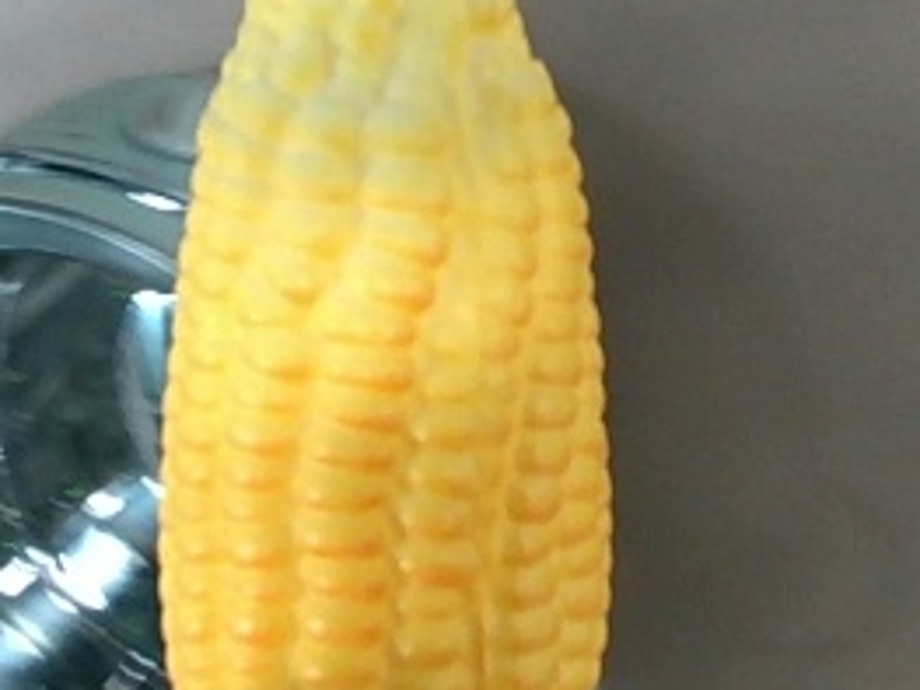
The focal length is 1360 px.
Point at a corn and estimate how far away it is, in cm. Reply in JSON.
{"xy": [386, 446], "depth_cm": 11.1}
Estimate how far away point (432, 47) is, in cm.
11.4
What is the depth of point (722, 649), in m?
0.46
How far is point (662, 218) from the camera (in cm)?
41.2
